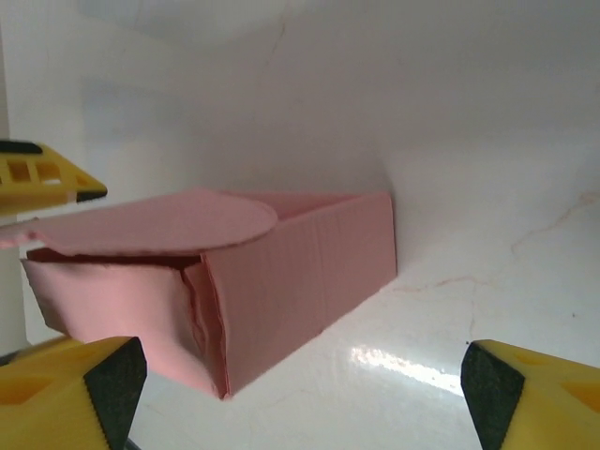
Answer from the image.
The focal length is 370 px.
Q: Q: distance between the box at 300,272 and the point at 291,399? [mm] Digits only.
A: 138
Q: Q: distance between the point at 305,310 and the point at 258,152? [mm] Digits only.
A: 126
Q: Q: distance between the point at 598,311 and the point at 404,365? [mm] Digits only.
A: 79
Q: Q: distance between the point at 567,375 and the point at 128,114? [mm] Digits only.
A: 339
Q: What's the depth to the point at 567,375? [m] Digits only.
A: 0.071
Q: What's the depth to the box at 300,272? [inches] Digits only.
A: 4.6
